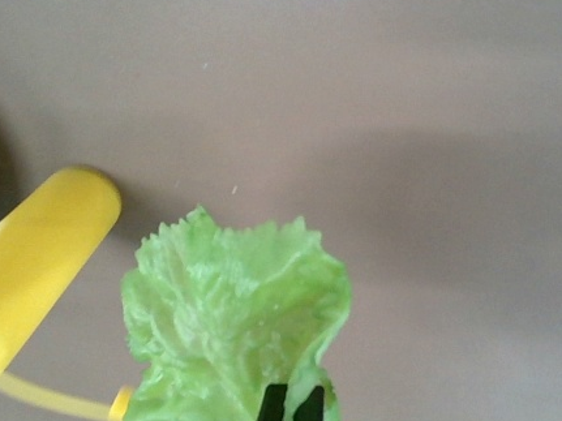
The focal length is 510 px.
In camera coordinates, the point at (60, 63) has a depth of 28.8 cm.
